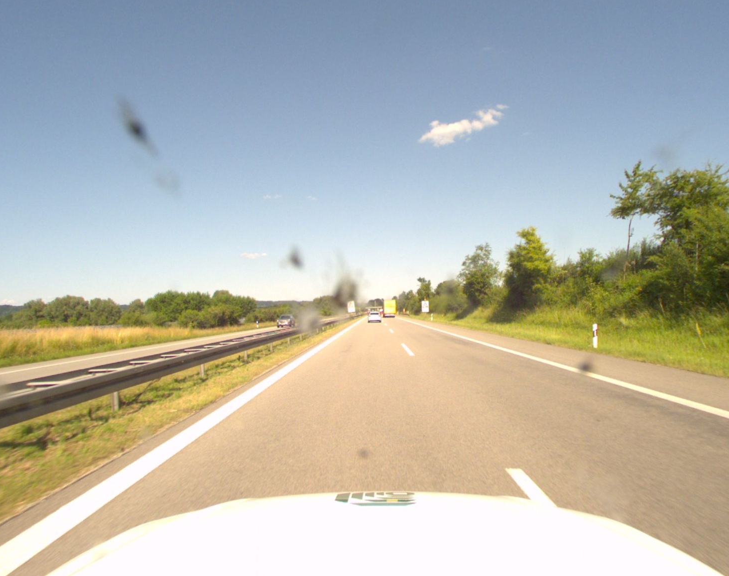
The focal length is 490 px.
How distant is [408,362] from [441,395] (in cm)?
548

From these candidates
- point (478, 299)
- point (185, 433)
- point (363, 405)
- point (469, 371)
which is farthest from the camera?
point (478, 299)

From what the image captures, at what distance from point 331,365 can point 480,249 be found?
46.0m

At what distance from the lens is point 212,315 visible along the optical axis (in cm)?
7940

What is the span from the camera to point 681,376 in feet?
33.6

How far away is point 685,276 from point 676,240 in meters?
5.31

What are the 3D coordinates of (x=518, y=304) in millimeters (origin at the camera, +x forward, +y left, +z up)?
(42060, -13363, -1437)

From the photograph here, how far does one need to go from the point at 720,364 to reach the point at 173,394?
11976 millimetres

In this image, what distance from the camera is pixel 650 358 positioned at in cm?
1335

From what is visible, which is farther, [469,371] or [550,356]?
[550,356]

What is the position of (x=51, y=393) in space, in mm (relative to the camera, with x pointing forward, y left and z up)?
(5587, 3610, -1215)

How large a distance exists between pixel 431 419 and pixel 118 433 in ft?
13.3

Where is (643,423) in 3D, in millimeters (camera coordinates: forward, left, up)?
(6176, -3600, -1738)

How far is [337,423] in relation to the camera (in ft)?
21.3

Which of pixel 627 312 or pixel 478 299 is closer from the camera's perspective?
pixel 627 312

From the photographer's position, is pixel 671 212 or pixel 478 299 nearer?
pixel 671 212

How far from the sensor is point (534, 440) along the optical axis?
18.0 feet

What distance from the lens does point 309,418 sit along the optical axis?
6.87 meters

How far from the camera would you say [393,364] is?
1366cm

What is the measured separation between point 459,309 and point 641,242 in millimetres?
38076

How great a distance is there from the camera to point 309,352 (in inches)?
698

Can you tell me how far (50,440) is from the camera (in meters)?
5.77

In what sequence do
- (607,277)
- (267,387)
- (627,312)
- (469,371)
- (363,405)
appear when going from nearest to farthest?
(363,405) → (267,387) → (469,371) → (627,312) → (607,277)
